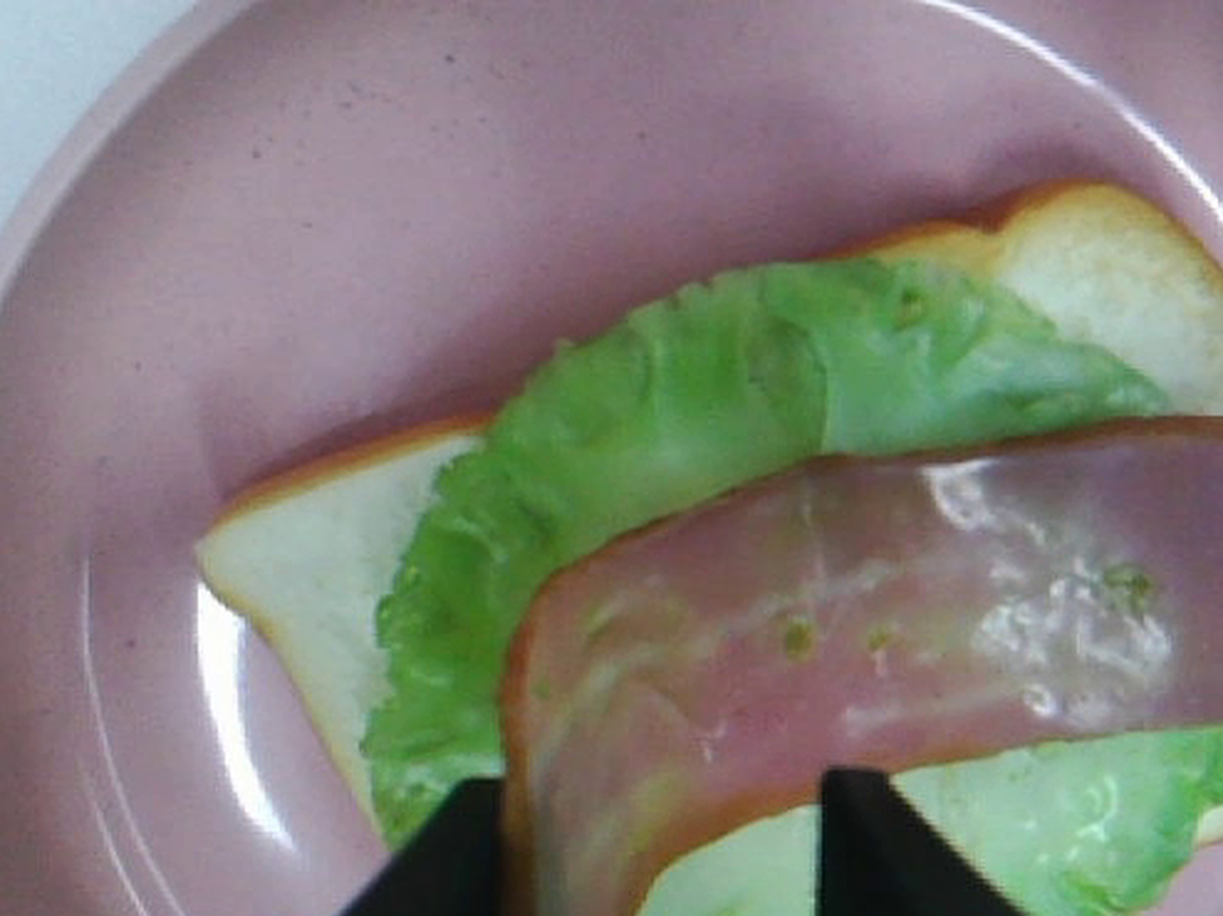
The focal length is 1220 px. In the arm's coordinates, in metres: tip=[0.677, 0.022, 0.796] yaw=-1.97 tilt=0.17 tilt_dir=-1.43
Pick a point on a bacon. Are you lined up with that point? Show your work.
Bacon: pixel (1127, 575)
Spot straight below the gripper: (663, 860)
Error right in the image ~ 0.061 m
Error up in the image ~ 0.019 m
Image right, in the arm's axes = (cos(yaw), sin(yaw)) = (cos(-1.97), sin(-1.97)) = (-0.389, -0.921)
Image up, in the arm's axes = (-sin(yaw), cos(yaw)) = (0.921, -0.389)
Move = error right * image right + error up * image up = 0.061 * (-0.389, -0.921) + 0.019 * (0.921, -0.389) = (-0.006, -0.064) m
Goal = tip + move = (0.677, 0.022) + (-0.006, -0.064) = (0.671, -0.042) m
Distance to move = sqrt((-0.006)**2 + (-0.064)**2) = 0.064 m
Lined up (within 0.02 m)? 0.064 >= 0.02, so no
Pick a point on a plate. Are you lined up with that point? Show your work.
Plate: pixel (340, 211)
Spot straight below the gripper: (663, 860)
Error right in the image ~ -0.034 m
Error up in the image ~ 0.060 m
Image right, in the arm's axes = (cos(yaw), sin(yaw)) = (cos(-1.97), sin(-1.97)) = (-0.389, -0.921)
Image up, in the arm's axes = (-sin(yaw), cos(yaw)) = (0.921, -0.389)
Move = error right * image right + error up * image up = -0.034 * (-0.389, -0.921) + 0.060 * (0.921, -0.389) = (0.068, 0.008) m
Goal = tip + move = (0.677, 0.022) + (0.068, 0.008) = (0.745, 0.030) m
Distance to move = sqrt(0.068**2 + 0.008**2) = 0.068 m
Lined up (within 0.02 m)? 0.068 >= 0.02, so no
